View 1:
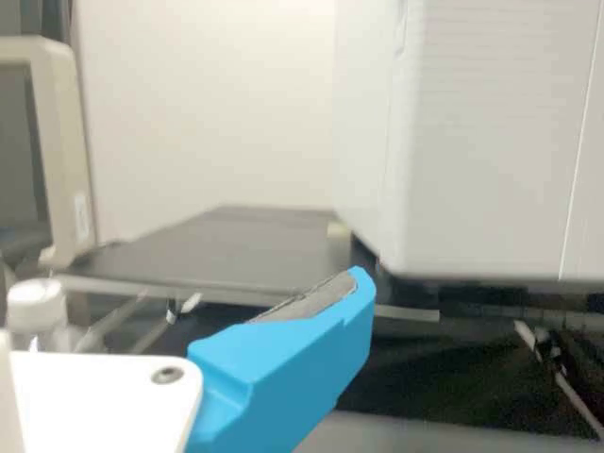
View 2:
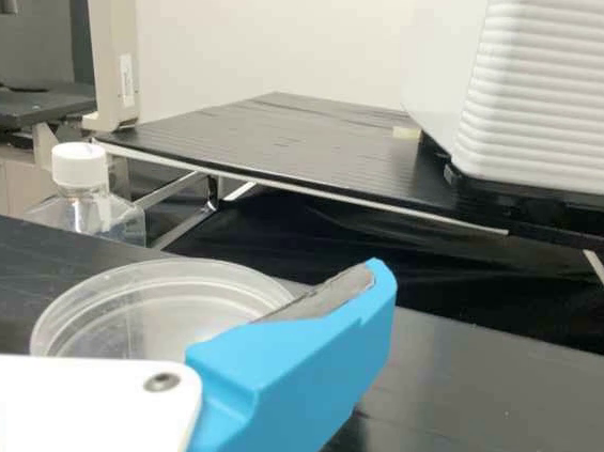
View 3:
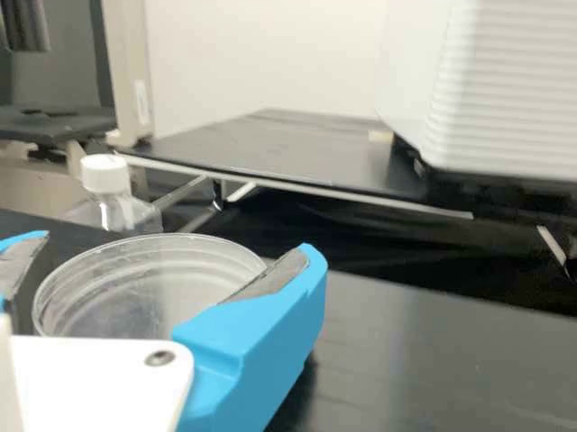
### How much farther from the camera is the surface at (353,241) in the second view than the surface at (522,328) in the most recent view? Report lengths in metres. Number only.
0.516

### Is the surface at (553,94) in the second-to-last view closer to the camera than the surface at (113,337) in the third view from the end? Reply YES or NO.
YES.

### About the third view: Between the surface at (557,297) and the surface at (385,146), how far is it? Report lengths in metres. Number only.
0.306

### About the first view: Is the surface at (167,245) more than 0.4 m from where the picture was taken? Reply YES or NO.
YES.

